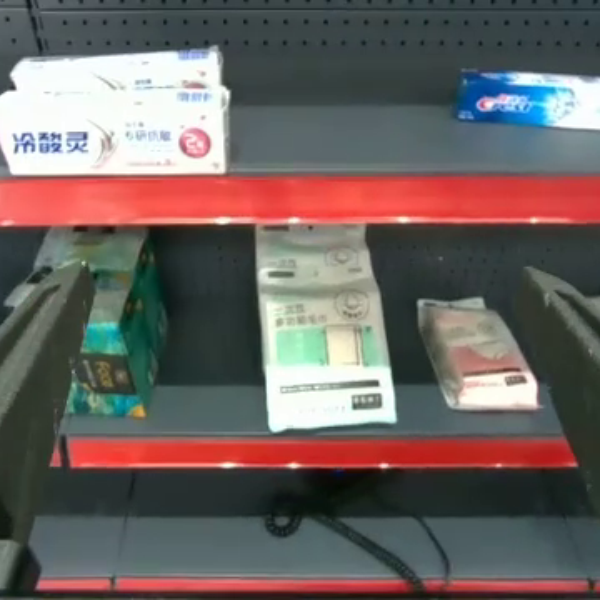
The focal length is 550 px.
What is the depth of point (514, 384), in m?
0.78
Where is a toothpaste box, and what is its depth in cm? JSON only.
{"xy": [505, 97], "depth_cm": 53.2}
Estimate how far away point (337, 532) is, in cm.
106.6
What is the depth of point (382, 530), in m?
1.07
